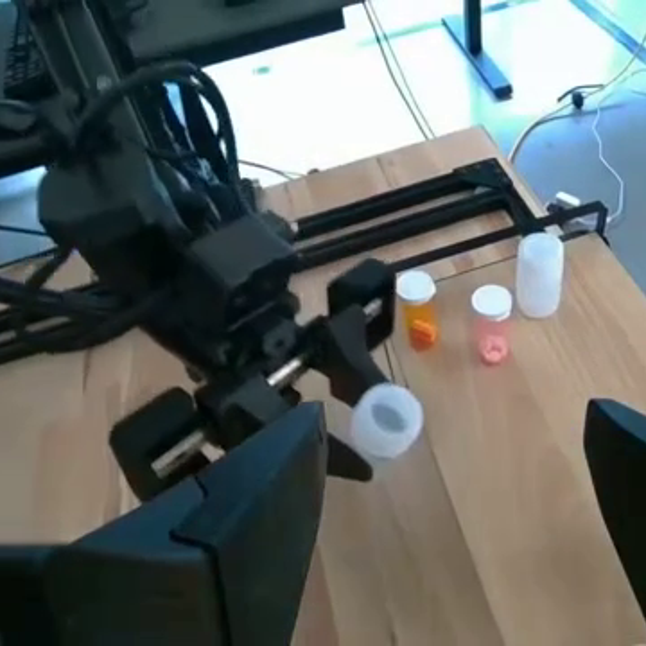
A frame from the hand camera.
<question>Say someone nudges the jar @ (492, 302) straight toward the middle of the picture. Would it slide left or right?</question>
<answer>left</answer>
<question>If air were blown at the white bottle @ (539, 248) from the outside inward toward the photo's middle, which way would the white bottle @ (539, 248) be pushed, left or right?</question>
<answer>left</answer>
